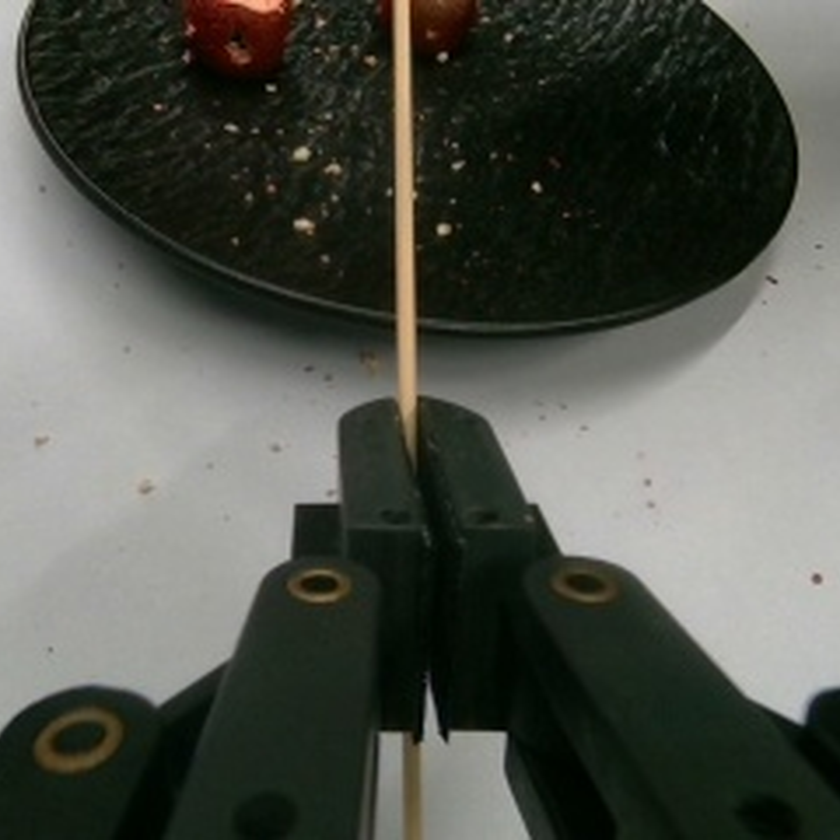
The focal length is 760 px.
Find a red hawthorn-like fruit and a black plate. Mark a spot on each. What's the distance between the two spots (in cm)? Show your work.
Red hawthorn-like fruit: at (218, 43), depth ≈ 20.3 cm
Black plate: at (610, 145), depth ≈ 21.1 cm
Offset in the image plane ≈ 11.1 cm
Depth offset = 21.1 - 20.3 = 0.8 cm
Total distance = √(offset in the image plane² + depth offset²) = √(11.1² + 0.8²) = 11.1 cm
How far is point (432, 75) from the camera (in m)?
0.23
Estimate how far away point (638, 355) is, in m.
0.18
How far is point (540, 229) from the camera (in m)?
0.18
